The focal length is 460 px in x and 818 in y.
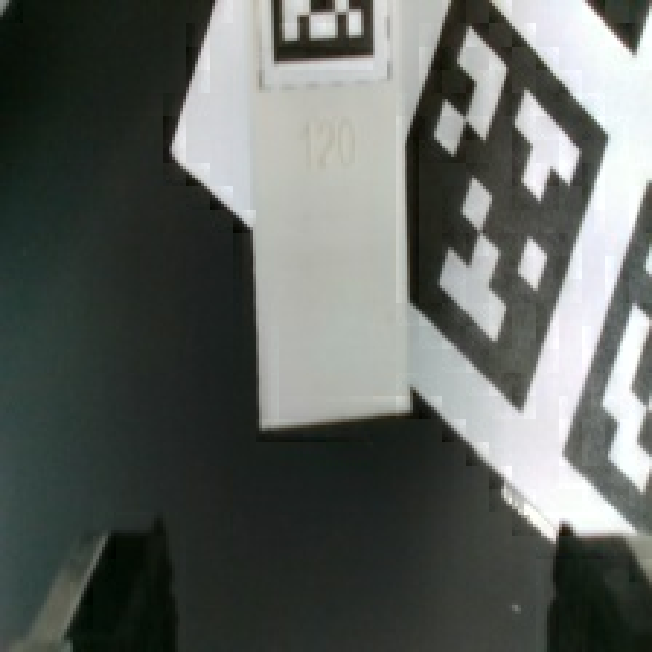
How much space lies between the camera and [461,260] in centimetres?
12.2

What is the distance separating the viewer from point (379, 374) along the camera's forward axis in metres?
0.091

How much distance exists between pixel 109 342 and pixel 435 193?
0.087m

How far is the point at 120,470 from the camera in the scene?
119 mm

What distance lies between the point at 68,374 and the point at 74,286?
0.013 metres

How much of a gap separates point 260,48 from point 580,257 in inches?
3.58

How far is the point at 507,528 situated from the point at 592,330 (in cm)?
3.8

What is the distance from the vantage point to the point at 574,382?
12.6cm

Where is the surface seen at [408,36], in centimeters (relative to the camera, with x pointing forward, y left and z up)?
(11.9, -2.0, 4.1)

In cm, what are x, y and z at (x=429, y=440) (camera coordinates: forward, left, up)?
(12.4, -2.7, -1.8)

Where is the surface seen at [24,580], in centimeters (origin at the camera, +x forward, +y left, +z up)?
(11.8, 7.9, -3.8)

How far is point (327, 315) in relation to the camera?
91 millimetres

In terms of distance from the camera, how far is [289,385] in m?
0.091

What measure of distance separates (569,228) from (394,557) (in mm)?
69

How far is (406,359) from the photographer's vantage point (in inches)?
3.62

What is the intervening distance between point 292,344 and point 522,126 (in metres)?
0.074

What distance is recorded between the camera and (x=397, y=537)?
0.408ft

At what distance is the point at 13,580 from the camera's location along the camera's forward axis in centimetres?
11.8
